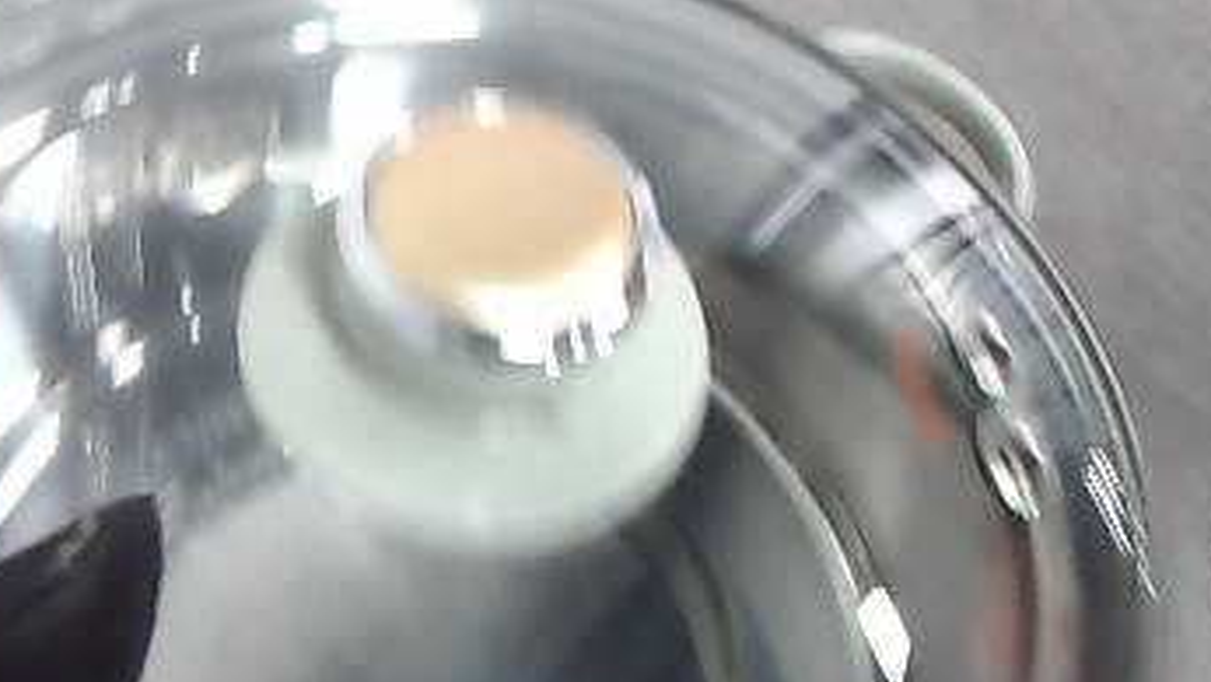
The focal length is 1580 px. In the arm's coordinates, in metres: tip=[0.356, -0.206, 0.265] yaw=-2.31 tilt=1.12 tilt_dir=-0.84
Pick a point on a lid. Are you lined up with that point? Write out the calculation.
Lid: at (631, 452)
Spot straight below the gripper: below the image
Gap right in the image ≈ 0.005 m
Gap up in the image ≈ 0.064 m
Image right, in the arm's axes = (cos(yaw), sin(yaw)) = (cos(-2.31), sin(-2.31)) = (-0.674, -0.739)
Image up, in the arm's axes = (-sin(yaw), cos(yaw)) = (0.739, -0.674)
Move = gap right · image right + gap up · image up = 0.005 · (-0.674, -0.739) + 0.064 · (0.739, -0.674) = (0.044, -0.047) m
New position = tip + move = (0.356, -0.206) + (0.044, -0.047) = (0.400, -0.253) m
Distance to move = √(0.044² + (-0.047)²) = 0.064 m
Lined up (within 0.02 m)? 0.064 ≥ 0.02, so no
